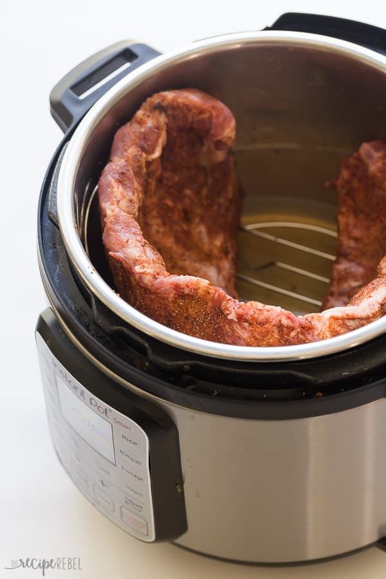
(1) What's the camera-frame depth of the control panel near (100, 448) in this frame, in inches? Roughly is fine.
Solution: ~35 inches
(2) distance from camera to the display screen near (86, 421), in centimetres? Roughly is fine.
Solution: ~87 centimetres
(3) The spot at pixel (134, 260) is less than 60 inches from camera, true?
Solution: Yep
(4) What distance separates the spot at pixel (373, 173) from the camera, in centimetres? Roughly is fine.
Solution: ~99 centimetres
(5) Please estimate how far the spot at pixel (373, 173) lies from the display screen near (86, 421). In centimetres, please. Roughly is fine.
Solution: ~30 centimetres
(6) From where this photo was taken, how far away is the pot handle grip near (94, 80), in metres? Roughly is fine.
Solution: ~0.98 metres
